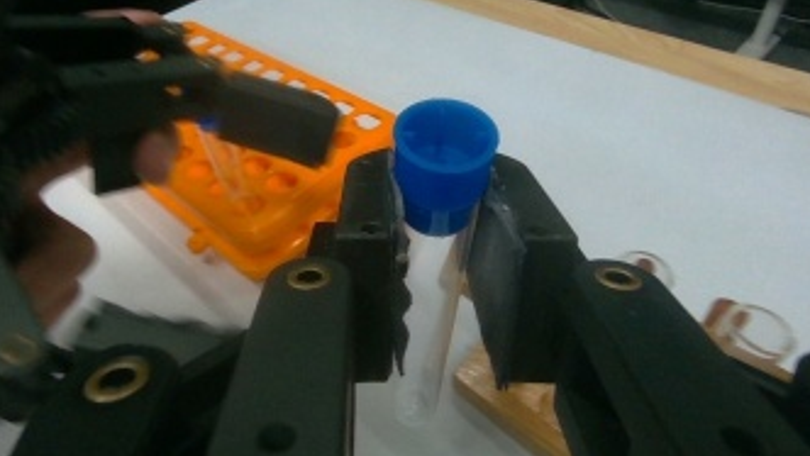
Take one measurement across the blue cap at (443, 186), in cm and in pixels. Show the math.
Actual size ≈ 2.1 cm
Endpoints: (441, 235), (448, 101)
Apparent size = √((448 - 441)² + (235 - 101)²) = 134 px
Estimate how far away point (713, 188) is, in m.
0.318
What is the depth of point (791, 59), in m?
1.467
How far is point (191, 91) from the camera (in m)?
0.172
